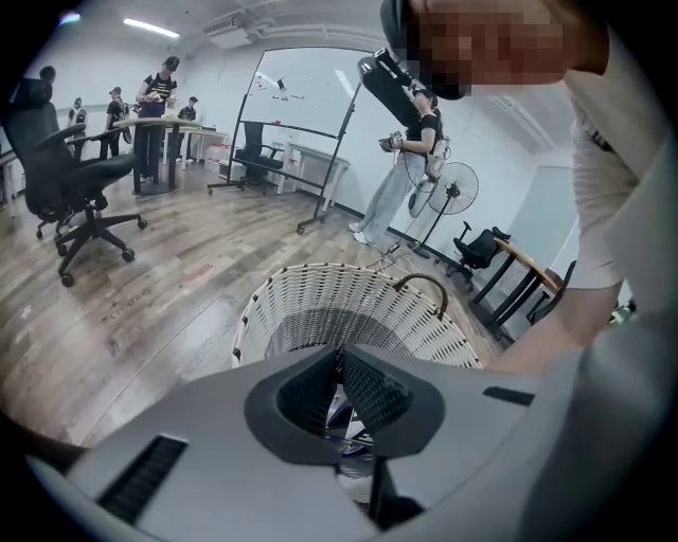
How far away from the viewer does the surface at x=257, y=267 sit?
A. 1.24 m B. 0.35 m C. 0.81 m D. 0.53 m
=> C
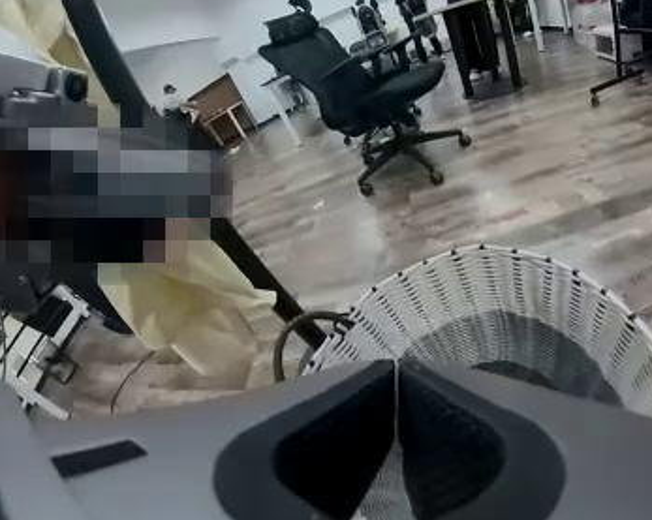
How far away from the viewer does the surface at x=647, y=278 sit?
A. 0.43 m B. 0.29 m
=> A
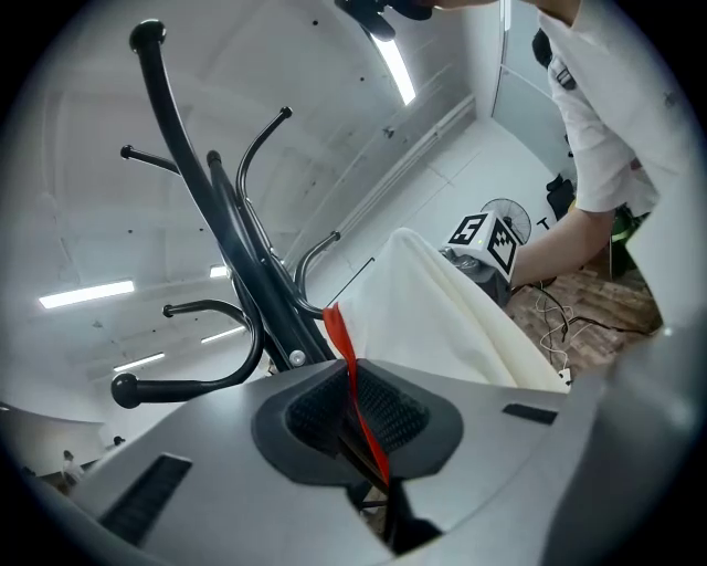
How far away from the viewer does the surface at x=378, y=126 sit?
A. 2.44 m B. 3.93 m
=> A
